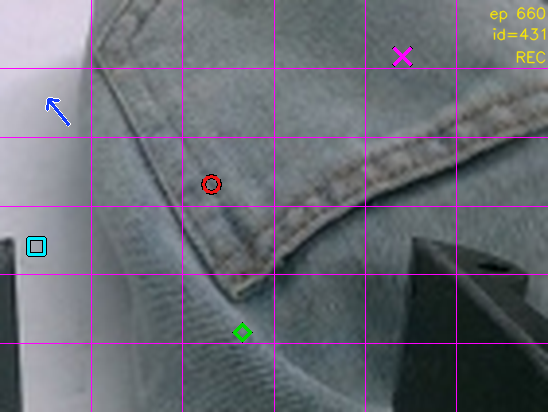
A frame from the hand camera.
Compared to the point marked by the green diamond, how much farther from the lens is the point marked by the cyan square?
0.072 meters

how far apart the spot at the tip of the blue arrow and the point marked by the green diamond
0.157 meters

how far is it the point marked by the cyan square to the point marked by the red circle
0.065 meters

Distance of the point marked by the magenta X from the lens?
0.190 meters

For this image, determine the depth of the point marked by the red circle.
0.175 meters

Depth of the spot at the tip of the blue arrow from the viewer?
0.274 meters

